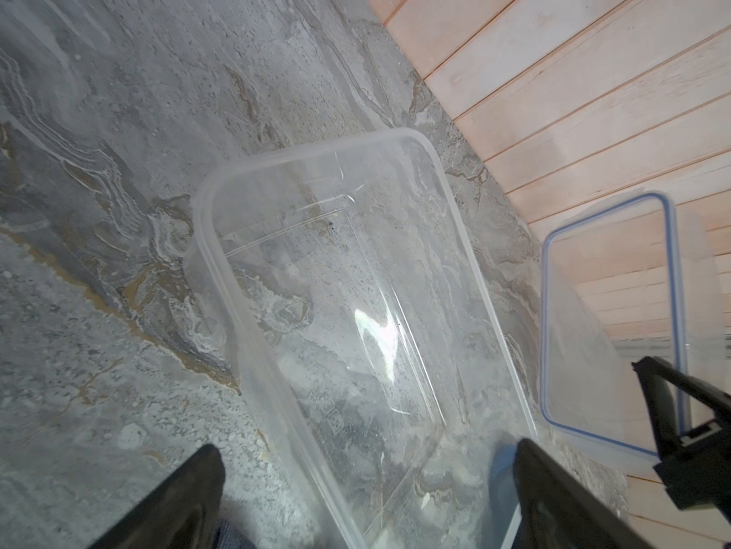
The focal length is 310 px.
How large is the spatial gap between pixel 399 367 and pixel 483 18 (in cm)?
33.5

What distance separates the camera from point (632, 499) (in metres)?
0.61

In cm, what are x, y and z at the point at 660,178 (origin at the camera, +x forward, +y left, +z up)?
(40.4, -39.1, 11.9)

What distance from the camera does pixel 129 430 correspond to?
0.457 feet

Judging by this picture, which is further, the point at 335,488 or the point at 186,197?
the point at 335,488

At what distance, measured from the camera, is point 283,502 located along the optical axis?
175 mm

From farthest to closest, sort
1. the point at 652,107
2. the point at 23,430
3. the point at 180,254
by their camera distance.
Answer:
the point at 652,107 > the point at 180,254 > the point at 23,430

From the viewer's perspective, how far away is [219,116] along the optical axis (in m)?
0.19

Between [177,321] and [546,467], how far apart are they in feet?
0.55

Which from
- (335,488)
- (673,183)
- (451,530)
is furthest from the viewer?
(673,183)

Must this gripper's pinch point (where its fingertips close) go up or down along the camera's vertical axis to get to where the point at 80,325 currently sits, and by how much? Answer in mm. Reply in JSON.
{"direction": "up", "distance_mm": 32}

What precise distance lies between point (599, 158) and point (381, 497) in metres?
0.46

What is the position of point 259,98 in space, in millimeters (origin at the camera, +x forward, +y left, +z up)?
(212, 72, 112)

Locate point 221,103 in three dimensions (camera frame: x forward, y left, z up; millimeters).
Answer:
(194, 89, 99)

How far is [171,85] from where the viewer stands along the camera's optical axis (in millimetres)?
177

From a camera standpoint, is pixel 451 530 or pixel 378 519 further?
pixel 451 530

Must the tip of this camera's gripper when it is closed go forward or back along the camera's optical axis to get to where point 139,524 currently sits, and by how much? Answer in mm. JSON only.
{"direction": "back", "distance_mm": 33}

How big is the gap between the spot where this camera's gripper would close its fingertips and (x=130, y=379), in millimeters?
121

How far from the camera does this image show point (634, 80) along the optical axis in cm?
32.7

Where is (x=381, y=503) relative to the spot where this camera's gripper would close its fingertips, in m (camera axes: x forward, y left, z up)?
(0.123, -0.010, -0.101)

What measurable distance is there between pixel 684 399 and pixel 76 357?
1.284 ft

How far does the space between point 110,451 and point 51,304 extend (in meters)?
0.06

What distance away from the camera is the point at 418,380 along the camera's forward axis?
26.2cm

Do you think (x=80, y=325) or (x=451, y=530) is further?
(x=451, y=530)

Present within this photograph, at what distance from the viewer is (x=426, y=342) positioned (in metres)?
0.28

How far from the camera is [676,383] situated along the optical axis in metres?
0.23

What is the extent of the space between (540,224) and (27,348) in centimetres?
59.1
